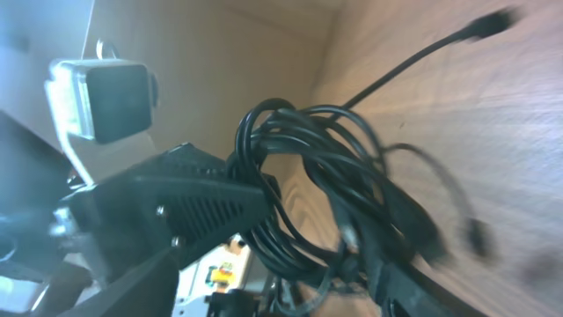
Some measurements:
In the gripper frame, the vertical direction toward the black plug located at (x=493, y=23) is up.
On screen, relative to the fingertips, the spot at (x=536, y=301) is lower.
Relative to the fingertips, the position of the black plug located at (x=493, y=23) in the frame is higher.
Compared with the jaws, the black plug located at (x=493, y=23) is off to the right.
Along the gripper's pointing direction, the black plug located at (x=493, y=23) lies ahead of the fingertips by 22.0 cm.
